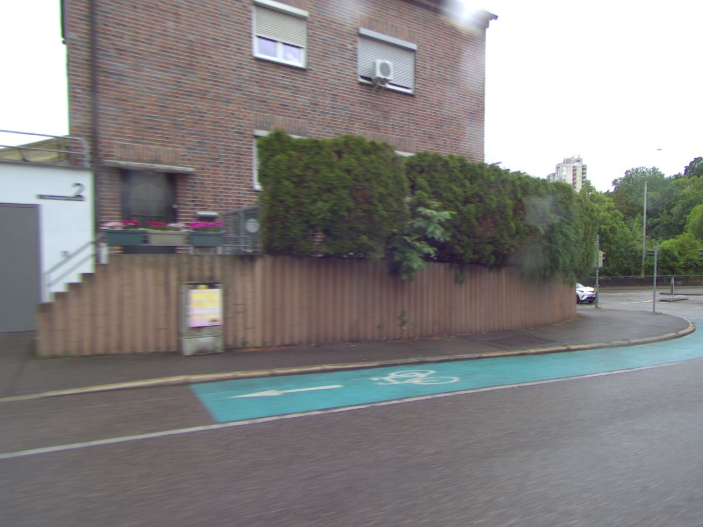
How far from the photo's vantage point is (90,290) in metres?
7.52

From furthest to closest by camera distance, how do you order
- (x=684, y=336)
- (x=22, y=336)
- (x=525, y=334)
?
(x=684, y=336)
(x=525, y=334)
(x=22, y=336)

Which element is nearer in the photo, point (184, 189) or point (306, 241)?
point (306, 241)

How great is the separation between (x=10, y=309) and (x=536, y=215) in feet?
36.7

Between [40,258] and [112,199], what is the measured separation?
1.63 meters

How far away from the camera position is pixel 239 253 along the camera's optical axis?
9.59 m

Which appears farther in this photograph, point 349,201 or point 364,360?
point 349,201

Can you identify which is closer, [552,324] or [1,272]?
[1,272]

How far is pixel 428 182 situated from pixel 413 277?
1.96 meters

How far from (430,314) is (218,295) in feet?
15.3

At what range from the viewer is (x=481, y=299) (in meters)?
11.6

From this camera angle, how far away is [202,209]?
10600mm

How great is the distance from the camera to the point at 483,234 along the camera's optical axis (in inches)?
419

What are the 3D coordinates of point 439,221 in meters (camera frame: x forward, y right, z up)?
(9.45, 1.75, 0.81)

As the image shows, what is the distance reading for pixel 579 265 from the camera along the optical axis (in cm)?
1637

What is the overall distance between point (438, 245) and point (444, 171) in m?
1.54

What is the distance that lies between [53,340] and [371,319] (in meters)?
5.34

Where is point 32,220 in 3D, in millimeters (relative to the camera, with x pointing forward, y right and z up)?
(8882, -5597, 733)

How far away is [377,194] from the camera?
356 inches

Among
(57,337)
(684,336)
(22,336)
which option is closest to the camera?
(57,337)

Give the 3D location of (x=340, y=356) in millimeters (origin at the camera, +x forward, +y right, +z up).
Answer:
(9037, -198, -1679)

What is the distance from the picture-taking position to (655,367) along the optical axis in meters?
7.99

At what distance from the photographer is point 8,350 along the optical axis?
290 inches
